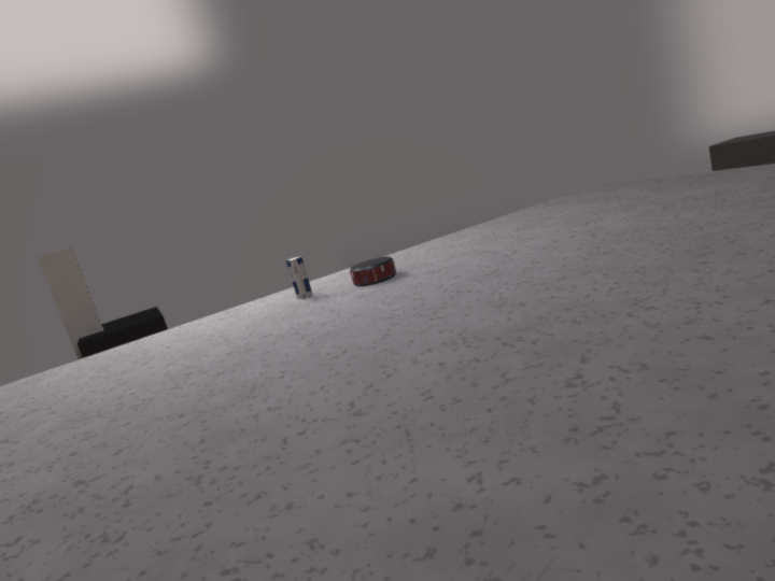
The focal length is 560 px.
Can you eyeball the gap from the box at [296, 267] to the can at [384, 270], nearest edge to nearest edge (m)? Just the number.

0.083

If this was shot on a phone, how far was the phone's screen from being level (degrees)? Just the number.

78

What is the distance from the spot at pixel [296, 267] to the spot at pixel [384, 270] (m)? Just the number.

0.170

